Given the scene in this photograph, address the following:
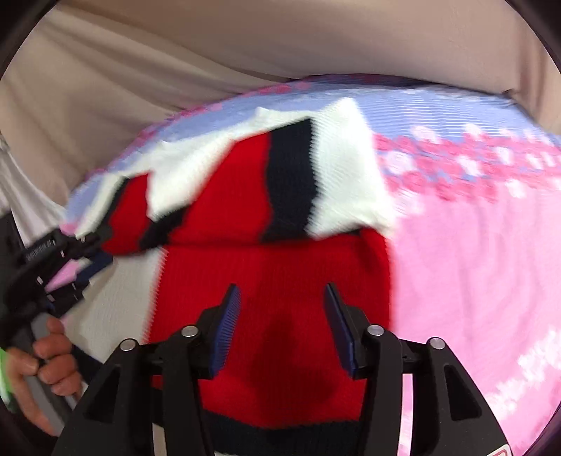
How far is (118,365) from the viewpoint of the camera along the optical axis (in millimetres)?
52

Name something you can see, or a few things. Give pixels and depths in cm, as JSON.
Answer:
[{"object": "small knit sweater", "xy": [281, 281], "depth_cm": 17.5}]

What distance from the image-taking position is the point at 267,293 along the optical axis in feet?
0.569

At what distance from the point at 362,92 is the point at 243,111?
0.205 m

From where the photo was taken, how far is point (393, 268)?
158mm

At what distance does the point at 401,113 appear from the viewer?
0.228 meters

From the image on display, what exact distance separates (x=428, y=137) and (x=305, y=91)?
0.231 m

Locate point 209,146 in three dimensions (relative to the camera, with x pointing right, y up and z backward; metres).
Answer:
(-0.094, 0.117, -0.259)

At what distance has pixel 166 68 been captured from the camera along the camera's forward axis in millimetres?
276

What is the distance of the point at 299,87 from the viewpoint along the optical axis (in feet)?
1.107

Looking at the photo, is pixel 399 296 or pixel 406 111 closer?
pixel 399 296

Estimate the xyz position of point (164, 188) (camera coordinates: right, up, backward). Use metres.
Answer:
(-0.151, 0.060, -0.248)

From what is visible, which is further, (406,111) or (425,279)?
(406,111)

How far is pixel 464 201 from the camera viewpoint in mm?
160

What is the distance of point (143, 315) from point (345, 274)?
0.215 m

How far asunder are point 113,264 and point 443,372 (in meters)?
0.360

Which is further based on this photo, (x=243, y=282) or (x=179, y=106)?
(x=179, y=106)

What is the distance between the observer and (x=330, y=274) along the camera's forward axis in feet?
0.542
